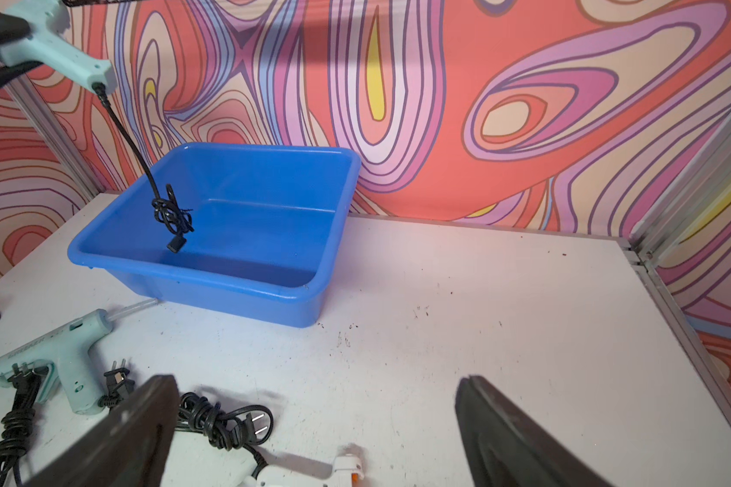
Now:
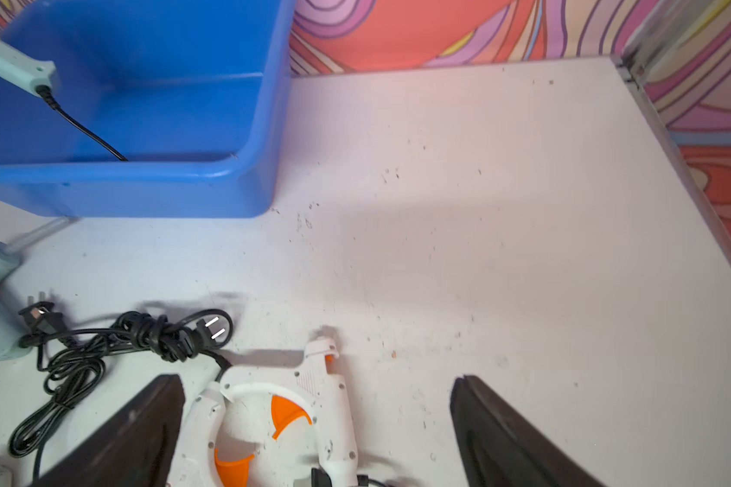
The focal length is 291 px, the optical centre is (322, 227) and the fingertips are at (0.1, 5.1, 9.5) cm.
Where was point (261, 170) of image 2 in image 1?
[318, 295]
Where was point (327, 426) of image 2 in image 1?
out of view
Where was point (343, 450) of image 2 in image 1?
out of view
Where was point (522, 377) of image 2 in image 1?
out of view
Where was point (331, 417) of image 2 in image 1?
out of view
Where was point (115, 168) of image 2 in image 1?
[215, 279]
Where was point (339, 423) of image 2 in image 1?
out of view
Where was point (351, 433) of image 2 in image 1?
out of view
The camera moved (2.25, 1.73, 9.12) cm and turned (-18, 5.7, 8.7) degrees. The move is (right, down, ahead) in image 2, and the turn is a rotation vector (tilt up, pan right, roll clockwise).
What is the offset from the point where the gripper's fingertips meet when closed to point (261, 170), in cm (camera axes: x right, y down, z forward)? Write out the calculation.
Match in image 1: (318, 295)
Lens distortion: small, but non-square pixels can throw off triangulation
Depth by eye: about 30.4 cm
Right of the camera: about -6.3 cm
Down from the camera: about -5.5 cm
From the fingertips = (right, down, depth) - fingertips = (-6.3, -5.5, 30.4) - (0.1, 5.1, 9.5) = (-6.4, -10.6, 20.9) cm
Between the fingers? no
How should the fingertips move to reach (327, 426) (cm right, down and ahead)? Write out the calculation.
Match in image 1: out of view, so can't triangulate
Depth by eye: about 25.0 cm
Right of the camera: about 0.4 cm
Down from the camera: about 15.9 cm
From the fingertips = (right, down, depth) - fingertips = (0.4, 15.9, 25.0) - (0.1, 5.1, 9.5) = (0.3, 10.8, 15.5) cm
Between the fingers? no
